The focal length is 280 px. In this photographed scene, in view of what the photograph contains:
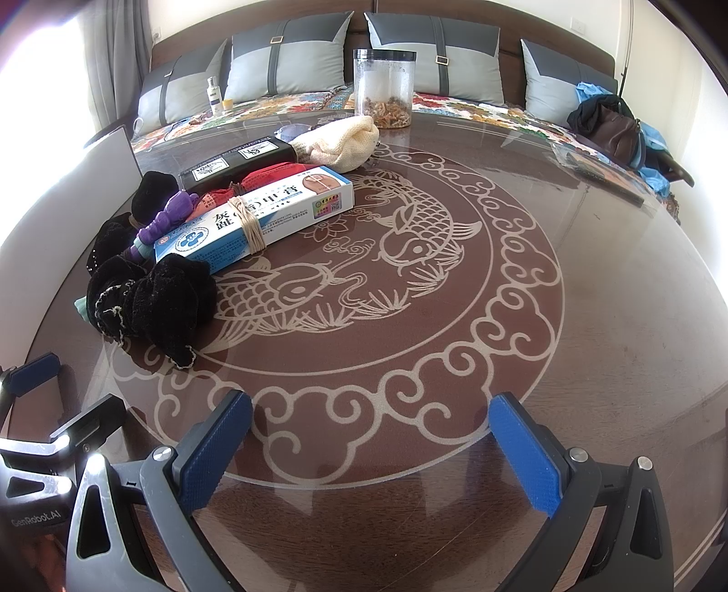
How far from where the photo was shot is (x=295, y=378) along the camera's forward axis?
0.122 metres

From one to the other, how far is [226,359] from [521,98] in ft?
4.801

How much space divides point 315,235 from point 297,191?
0.110 ft

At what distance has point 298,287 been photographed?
0.154 metres

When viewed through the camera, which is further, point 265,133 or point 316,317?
point 265,133

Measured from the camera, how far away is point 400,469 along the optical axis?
0.099m

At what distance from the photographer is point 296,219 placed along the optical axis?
174mm

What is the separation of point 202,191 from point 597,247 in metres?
0.344

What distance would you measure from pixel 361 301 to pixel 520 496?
0.125 metres

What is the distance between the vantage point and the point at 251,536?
0.259 ft

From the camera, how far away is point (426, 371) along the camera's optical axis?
0.125 m

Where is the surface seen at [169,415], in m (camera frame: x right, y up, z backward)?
(-0.099, -0.051, -0.107)

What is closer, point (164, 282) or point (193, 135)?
point (164, 282)

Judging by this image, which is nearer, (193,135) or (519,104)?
(193,135)

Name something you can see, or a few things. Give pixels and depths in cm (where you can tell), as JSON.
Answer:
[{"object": "dark bag", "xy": [609, 123]}, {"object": "small bottle", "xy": [214, 96], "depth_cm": 70.0}, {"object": "clear jar", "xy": [384, 87]}]

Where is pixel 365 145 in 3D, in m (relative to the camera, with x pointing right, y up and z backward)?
(-0.003, 0.139, -0.203)

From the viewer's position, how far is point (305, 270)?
162mm

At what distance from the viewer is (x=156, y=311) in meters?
0.108
